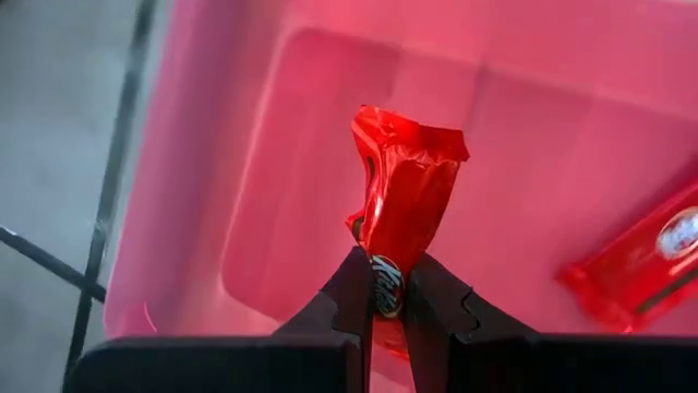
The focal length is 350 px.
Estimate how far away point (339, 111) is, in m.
0.186
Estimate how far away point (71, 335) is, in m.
1.503
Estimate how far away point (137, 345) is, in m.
0.035
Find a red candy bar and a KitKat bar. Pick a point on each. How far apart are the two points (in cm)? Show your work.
Red candy bar: at (412, 153), depth ≈ 8.5 cm
KitKat bar: at (636, 280), depth ≈ 14.1 cm
Offset in the image plane ≈ 10.9 cm
Depth offset = 14.1 - 8.5 = 5.6 cm
Total distance = sqrt(offset in the image plane^2 + depth offset^2) = sqrt(10.9^2 + 5.6^2) = 12.3 cm
